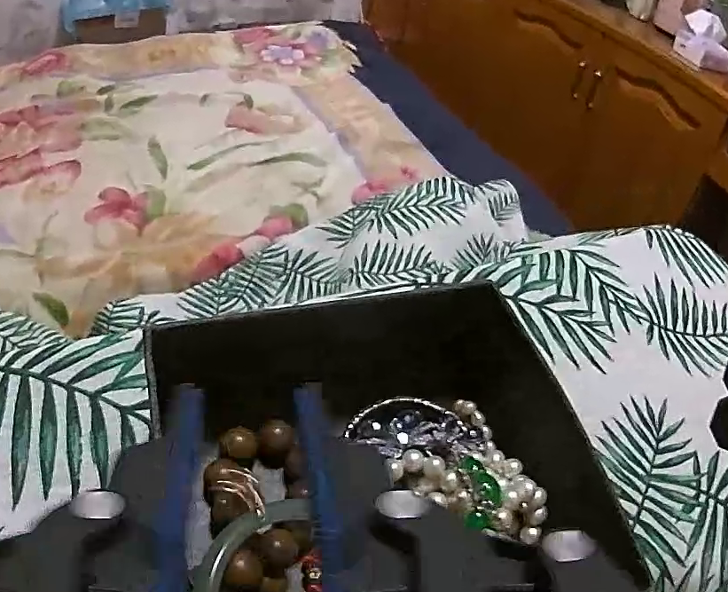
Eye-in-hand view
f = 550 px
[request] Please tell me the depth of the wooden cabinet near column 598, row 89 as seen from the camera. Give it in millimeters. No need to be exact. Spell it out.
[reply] One thousand two hundred thirty-six millimetres.
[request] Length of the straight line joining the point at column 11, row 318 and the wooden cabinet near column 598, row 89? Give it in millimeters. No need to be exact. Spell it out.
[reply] One thousand three hundred fifty-one millimetres.
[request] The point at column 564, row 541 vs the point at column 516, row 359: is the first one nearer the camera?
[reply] Yes.
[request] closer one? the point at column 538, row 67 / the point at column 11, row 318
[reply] The point at column 11, row 318.
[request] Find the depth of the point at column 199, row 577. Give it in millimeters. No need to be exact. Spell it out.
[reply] One hundred thirty-two millimetres.
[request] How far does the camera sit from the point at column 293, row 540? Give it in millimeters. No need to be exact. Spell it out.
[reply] One hundred fifty-nine millimetres.
